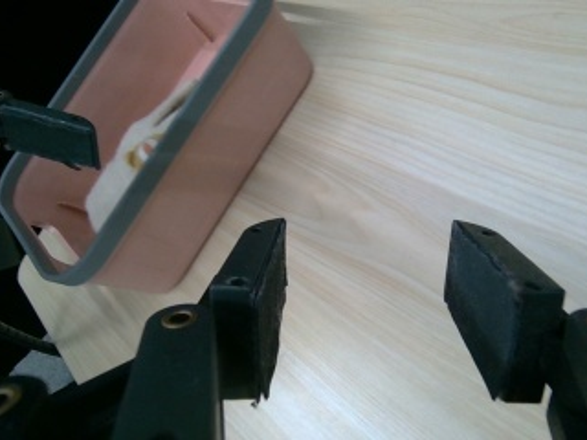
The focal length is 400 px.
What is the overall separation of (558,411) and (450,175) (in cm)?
20.3

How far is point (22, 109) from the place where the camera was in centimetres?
18.8

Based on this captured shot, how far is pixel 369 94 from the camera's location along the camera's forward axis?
30.9 centimetres

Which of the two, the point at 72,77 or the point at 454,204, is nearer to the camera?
the point at 454,204

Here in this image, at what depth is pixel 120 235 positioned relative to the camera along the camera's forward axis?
0.277 meters

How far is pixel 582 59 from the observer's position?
227 millimetres

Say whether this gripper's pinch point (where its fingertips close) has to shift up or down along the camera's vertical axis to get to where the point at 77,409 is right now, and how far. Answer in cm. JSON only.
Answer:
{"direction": "down", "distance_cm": 2.1}

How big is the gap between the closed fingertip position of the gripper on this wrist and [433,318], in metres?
0.139

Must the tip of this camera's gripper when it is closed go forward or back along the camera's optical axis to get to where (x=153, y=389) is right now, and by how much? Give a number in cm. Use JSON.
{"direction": "back", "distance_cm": 5.8}

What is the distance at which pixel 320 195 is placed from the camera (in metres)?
0.300

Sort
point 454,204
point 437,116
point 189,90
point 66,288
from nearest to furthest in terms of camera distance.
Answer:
1. point 454,204
2. point 437,116
3. point 189,90
4. point 66,288

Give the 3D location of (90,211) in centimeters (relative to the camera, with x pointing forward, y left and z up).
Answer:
(37.9, 18.3, 0.8)

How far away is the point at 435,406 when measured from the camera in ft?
0.682

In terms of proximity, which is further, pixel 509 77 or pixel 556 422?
pixel 509 77

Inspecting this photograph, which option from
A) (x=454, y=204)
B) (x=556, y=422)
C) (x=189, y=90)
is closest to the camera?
(x=556, y=422)

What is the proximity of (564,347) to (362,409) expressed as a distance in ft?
0.615

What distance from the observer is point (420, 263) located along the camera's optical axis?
0.787ft

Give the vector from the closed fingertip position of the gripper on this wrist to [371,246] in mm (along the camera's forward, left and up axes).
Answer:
(150, -33, -11)

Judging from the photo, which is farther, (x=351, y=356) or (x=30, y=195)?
(x=30, y=195)

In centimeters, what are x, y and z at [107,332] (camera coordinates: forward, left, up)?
(37.4, 16.7, -10.2)

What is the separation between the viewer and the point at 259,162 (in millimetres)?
346

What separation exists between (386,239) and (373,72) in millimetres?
142

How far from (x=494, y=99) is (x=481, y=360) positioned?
0.727 feet

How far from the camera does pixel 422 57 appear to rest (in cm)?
29.3

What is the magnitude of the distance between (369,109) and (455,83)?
6.5cm

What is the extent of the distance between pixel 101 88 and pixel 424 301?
0.366 m

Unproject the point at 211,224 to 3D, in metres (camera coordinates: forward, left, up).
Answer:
(0.340, 0.067, -0.004)
